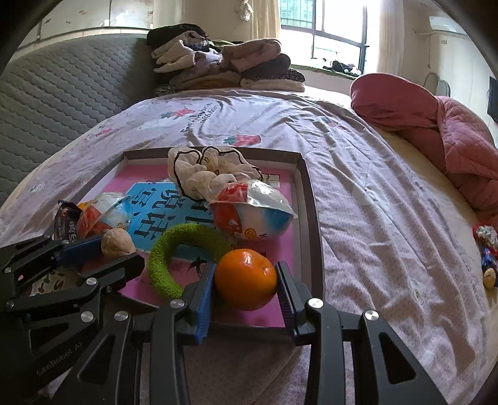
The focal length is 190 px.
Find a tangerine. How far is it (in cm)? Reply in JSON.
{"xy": [244, 274], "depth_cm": 9.9}
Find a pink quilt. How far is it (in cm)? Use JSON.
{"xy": [389, 100], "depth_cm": 44.8}
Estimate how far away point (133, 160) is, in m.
0.290
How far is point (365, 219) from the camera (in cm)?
19.6
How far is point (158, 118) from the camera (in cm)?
47.5
